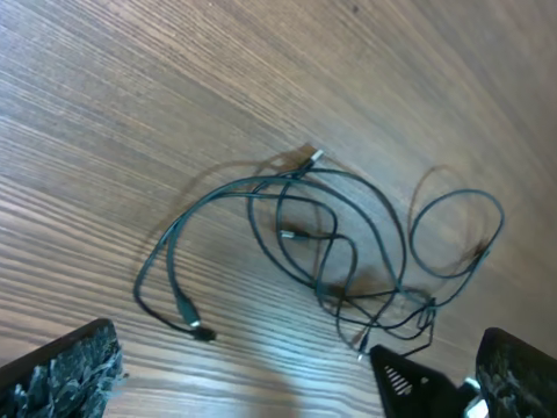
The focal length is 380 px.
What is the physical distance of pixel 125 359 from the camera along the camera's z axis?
0.339 meters

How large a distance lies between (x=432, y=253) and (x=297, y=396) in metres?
0.232

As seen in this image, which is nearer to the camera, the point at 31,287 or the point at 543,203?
the point at 31,287

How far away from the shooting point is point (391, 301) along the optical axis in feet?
1.442

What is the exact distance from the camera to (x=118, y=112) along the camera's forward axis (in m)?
0.266

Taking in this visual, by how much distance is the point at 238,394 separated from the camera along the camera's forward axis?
1.324 feet

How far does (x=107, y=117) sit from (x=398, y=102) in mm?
245

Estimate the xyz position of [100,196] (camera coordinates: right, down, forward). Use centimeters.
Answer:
(-12.9, -0.9, 28.2)

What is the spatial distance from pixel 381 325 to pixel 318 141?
0.821ft

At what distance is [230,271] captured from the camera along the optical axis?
1.130ft

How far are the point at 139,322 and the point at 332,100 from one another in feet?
0.827

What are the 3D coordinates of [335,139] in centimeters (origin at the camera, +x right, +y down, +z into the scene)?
(5.2, -6.2, 33.5)

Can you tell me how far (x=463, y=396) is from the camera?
312 mm

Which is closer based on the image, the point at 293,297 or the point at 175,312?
the point at 175,312

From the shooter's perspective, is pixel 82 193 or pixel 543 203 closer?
pixel 82 193

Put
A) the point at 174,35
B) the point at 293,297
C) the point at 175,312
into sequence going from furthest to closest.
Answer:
1. the point at 293,297
2. the point at 175,312
3. the point at 174,35

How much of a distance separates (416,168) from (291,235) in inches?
5.81

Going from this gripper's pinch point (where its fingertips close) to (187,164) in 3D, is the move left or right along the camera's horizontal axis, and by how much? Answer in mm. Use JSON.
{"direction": "left", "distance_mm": 75}

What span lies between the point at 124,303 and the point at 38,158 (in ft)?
0.430

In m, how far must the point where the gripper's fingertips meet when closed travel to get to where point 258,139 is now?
0.233

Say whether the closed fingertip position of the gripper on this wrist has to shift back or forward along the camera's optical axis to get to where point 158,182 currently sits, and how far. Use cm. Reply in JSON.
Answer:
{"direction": "forward", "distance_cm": 19.8}

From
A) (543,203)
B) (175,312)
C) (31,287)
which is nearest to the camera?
(31,287)

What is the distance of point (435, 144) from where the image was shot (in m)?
0.378

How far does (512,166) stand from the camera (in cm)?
43.2

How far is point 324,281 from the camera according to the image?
0.390 m

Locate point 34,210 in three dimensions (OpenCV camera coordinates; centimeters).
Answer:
(-16.9, 0.1, 27.0)

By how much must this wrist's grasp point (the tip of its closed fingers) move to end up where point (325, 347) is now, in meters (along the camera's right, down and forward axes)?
(0.049, 0.125, 0.331)
